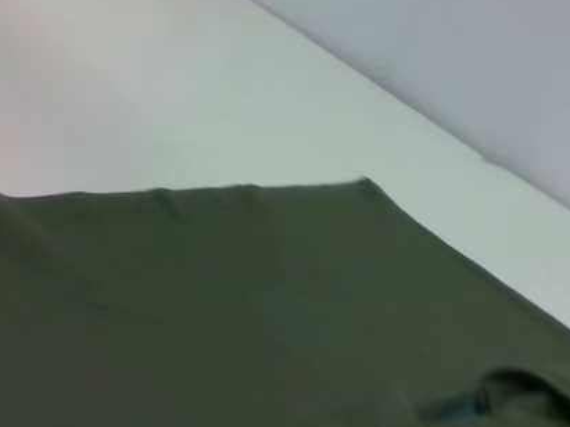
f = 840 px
Straight-line distance, the spot at (39, 289) to the spot at (135, 172) in cm? 18.2 cm.
I'd like the distance from the camera to the spot at (293, 405). (Unit: cm) 40.9 cm.
I'm wondering how far the spot at (293, 405) is from the spot at (384, 426). (Unit: cm) 5.0 cm.
checking depth order, the spot at (384, 426) or the spot at (93, 112) nearer the camera? The spot at (384, 426).
